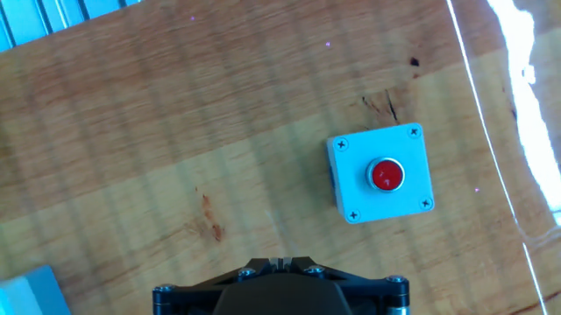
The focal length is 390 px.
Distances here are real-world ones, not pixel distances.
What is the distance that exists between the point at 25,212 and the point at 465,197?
0.455 m

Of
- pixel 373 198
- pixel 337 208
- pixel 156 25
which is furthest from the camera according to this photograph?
pixel 156 25

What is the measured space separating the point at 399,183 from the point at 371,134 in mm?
46

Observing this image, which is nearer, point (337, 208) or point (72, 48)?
point (337, 208)

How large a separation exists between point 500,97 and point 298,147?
213 millimetres

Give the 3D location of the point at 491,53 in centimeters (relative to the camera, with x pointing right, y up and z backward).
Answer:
(21.1, 11.2, -40.5)

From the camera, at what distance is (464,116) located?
408 mm

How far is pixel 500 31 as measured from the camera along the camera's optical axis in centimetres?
40.3

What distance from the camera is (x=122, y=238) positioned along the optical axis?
413mm

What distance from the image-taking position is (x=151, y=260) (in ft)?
1.359

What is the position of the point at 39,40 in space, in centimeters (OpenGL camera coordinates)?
(-24.7, 12.4, -40.1)

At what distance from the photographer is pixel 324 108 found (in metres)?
0.407

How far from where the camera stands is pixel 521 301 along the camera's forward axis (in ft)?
1.379

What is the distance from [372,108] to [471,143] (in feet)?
0.355

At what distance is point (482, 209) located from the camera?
1.358ft

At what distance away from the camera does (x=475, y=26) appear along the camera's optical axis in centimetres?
40.3

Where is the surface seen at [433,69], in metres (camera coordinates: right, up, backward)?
(0.153, 0.096, -0.405)

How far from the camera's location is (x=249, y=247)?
1.361 ft

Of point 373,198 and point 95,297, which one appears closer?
point 373,198

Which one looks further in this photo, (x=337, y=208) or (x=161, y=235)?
(x=161, y=235)

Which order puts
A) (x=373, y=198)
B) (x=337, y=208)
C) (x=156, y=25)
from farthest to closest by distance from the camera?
1. (x=156, y=25)
2. (x=337, y=208)
3. (x=373, y=198)

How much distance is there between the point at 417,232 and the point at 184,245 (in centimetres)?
24.4

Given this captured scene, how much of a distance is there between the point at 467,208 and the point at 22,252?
466 millimetres
